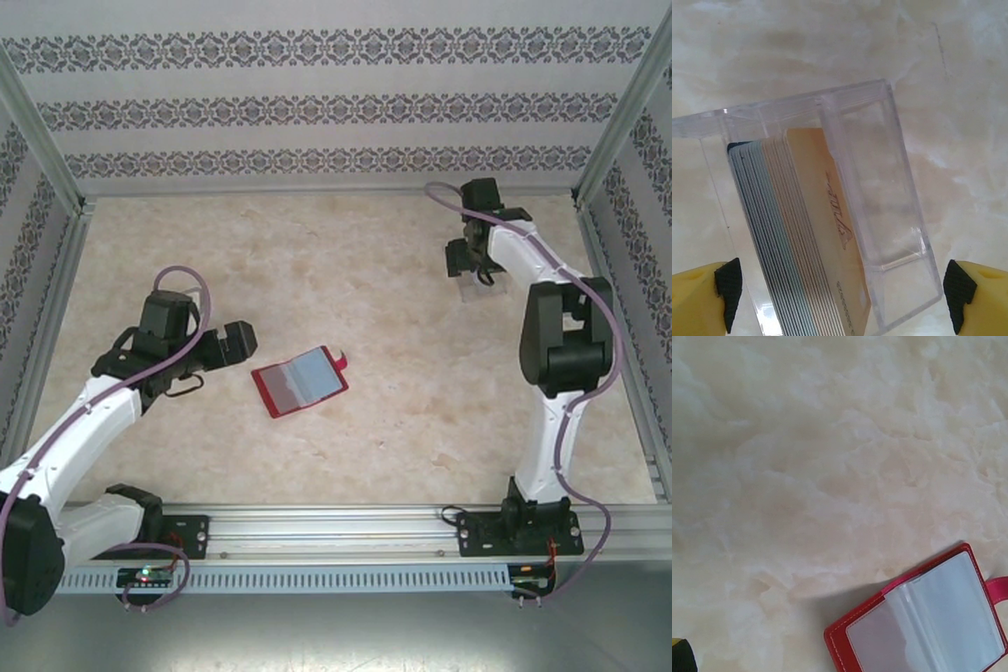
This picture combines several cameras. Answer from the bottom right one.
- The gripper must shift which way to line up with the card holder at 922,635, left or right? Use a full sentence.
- To reach the card holder at 922,635, the hand has to go right.
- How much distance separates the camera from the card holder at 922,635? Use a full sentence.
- The card holder at 922,635 appears at a camera distance of 24.2 centimetres.
